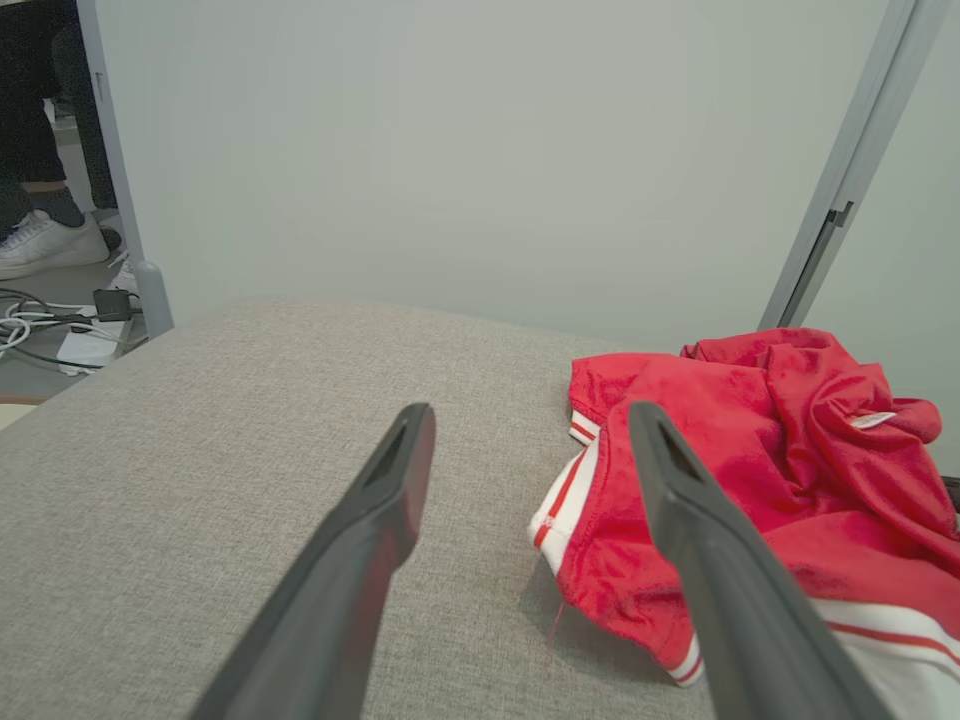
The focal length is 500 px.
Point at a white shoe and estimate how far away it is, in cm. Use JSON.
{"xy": [37, 244], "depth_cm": 112.1}
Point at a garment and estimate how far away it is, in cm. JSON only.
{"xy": [783, 469], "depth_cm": 28.0}
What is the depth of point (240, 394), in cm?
30.8
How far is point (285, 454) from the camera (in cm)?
26.4
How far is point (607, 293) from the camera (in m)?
0.717
